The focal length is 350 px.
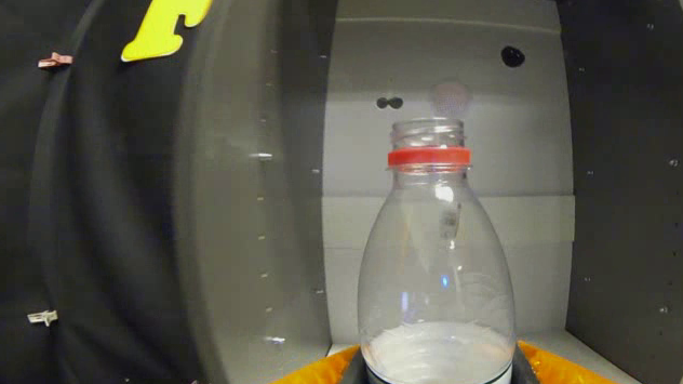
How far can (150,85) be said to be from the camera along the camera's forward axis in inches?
27.06

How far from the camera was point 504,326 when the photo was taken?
10.0cm

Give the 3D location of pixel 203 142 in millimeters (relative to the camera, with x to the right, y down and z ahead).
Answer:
(-80, -30, 184)

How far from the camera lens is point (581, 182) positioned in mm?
393

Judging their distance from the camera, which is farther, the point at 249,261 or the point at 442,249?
the point at 249,261

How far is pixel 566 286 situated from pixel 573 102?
323 mm

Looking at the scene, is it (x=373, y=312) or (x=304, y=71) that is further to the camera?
(x=304, y=71)

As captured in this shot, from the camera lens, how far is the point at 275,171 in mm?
299

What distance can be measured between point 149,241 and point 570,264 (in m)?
0.81

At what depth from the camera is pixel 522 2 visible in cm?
43.7

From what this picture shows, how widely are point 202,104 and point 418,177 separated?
134 millimetres

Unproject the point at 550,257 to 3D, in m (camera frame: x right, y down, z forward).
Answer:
(0.295, 0.113, 0.422)

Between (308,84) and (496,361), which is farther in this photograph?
(308,84)

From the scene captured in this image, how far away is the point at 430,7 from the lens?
45.8 cm

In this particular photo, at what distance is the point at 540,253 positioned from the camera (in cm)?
42.4

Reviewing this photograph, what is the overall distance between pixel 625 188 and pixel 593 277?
150 millimetres

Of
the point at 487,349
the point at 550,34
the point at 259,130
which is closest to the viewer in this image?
the point at 487,349

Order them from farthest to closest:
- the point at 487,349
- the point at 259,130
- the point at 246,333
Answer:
the point at 259,130, the point at 246,333, the point at 487,349

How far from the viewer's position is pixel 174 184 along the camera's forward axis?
0.18 m

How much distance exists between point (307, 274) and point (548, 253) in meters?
0.34

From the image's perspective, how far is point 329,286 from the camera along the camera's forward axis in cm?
47.3

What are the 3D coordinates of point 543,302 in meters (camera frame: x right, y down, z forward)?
(0.289, 0.194, 0.427)

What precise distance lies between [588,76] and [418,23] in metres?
0.27
